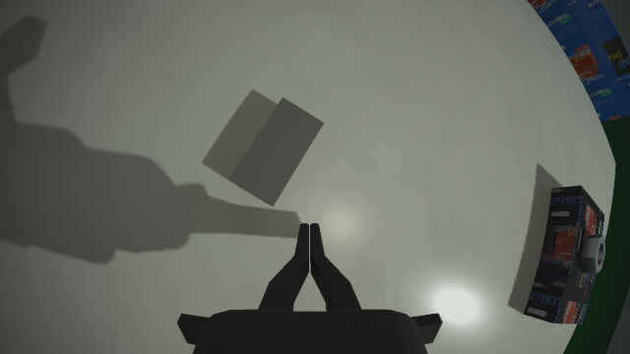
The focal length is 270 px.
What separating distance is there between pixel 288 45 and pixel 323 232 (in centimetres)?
12.9

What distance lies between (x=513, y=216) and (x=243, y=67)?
0.859 feet

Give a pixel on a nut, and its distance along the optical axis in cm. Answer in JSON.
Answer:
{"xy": [592, 253], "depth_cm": 16.0}

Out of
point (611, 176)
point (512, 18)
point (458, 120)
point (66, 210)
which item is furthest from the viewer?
point (611, 176)

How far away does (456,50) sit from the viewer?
207 mm

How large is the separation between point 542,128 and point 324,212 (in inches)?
11.06

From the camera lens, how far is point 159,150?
0.146 m

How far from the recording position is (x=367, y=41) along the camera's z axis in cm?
18.6

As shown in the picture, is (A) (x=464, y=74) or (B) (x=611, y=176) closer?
(A) (x=464, y=74)

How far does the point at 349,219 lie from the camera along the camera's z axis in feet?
0.549

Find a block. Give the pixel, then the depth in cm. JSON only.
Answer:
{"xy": [276, 151], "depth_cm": 14.6}

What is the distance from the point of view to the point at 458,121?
0.196m

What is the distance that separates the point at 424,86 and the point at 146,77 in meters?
0.207

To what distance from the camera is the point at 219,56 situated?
16.0 centimetres

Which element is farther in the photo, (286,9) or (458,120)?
(458,120)

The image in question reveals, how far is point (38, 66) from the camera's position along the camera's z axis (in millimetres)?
124

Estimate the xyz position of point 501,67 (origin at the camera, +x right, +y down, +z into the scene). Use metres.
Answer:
(0.201, -0.118, 0.222)

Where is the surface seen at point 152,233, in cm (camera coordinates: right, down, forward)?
(-9.9, 3.4, 14.0)

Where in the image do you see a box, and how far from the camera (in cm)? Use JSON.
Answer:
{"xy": [562, 260], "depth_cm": 17.9}

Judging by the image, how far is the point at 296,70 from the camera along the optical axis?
0.171 m
